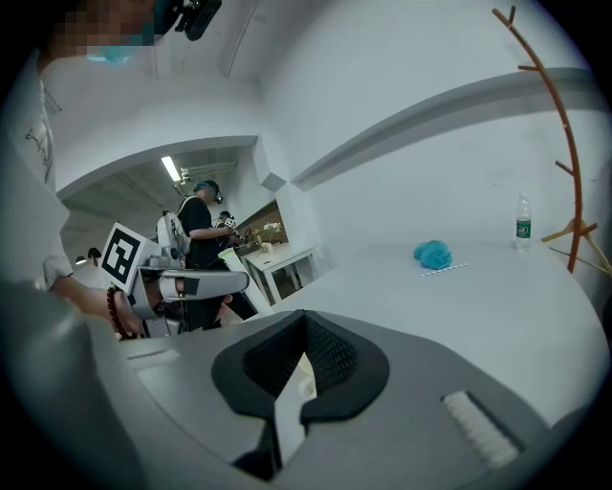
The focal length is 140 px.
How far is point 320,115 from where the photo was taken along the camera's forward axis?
88.4 cm

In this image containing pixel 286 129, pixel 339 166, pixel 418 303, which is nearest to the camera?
pixel 418 303

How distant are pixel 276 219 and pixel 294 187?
98.5 centimetres

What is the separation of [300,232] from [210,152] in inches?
122.79

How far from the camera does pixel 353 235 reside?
47.75 inches

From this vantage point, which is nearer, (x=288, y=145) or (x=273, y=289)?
(x=273, y=289)

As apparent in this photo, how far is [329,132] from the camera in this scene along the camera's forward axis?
2.929 feet

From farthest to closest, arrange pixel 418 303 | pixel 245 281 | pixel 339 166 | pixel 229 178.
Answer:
1. pixel 229 178
2. pixel 339 166
3. pixel 418 303
4. pixel 245 281

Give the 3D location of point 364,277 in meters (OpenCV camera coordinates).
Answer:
(0.244, 0.147, 0.574)

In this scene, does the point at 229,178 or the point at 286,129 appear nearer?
the point at 286,129

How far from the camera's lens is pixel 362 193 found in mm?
1017

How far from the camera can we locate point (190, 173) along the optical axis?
2435mm

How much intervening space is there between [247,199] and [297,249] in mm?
2208

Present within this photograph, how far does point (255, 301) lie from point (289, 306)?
389 millimetres

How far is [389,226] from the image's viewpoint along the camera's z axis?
36.44 inches

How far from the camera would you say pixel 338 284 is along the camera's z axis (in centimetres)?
58.4

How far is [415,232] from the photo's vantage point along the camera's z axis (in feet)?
2.59

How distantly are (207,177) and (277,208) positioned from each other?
3109 millimetres

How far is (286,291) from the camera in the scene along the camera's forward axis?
6.790 feet

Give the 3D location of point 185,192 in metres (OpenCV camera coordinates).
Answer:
(-3.489, -1.422, 3.355)

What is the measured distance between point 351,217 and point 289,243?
90.2 centimetres

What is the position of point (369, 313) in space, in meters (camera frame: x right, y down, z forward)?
(0.181, 0.205, 0.372)

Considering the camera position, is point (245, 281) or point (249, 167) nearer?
point (245, 281)
